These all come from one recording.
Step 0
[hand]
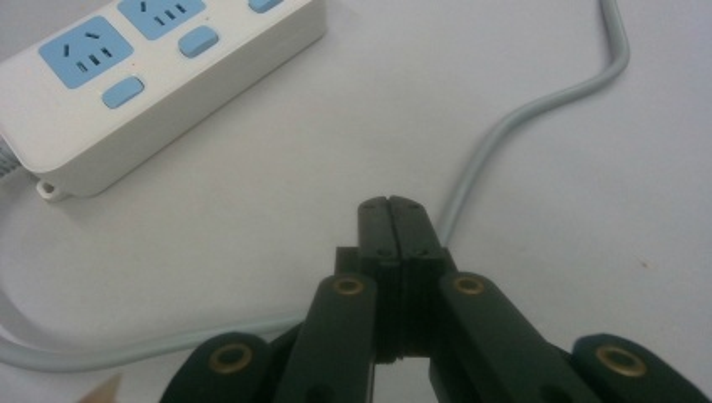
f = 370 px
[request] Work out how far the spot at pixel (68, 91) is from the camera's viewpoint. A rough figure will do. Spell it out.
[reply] One hundred sixty-four millimetres
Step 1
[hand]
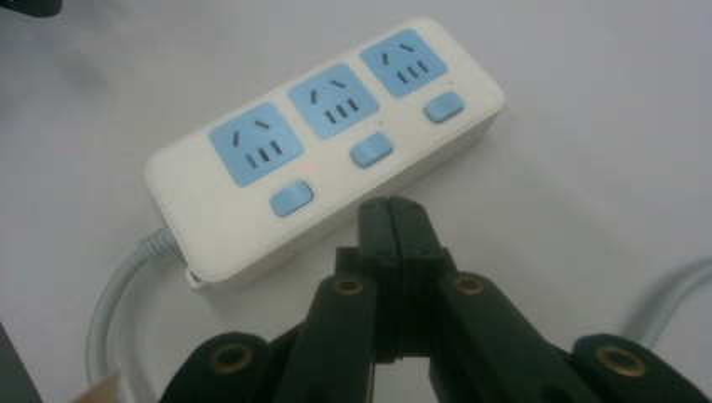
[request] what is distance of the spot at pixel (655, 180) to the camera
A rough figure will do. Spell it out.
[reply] One hundred ninety-five millimetres
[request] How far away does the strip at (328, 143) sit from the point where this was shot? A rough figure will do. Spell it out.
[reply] One hundred sixty-seven millimetres
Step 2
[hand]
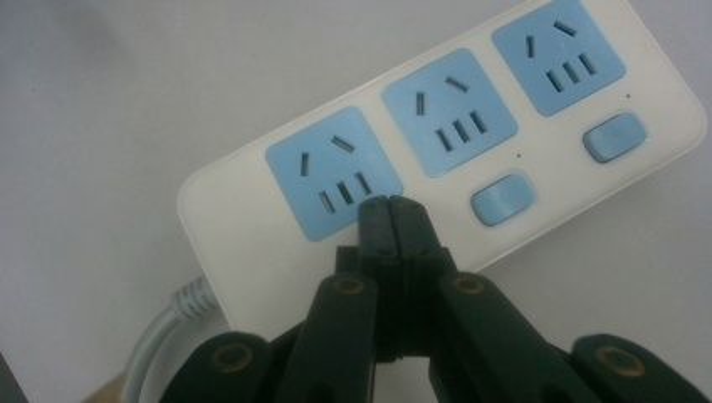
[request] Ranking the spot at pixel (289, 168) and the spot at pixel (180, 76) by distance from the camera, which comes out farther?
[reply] The spot at pixel (180, 76)
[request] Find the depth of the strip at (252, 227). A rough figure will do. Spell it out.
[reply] One hundred twelve millimetres
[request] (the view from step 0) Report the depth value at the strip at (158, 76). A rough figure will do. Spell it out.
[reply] One hundred sixty-eight millimetres
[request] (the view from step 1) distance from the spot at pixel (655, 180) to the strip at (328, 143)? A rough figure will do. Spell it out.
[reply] One hundred seventy-seven millimetres
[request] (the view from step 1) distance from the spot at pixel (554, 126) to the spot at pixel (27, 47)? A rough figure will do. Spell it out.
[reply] Three hundred fifteen millimetres
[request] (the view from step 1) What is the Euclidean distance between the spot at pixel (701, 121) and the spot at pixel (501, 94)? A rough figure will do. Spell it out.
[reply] One hundred thirty millimetres
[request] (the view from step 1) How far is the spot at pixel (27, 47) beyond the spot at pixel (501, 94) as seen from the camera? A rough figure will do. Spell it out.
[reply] Forty-one millimetres
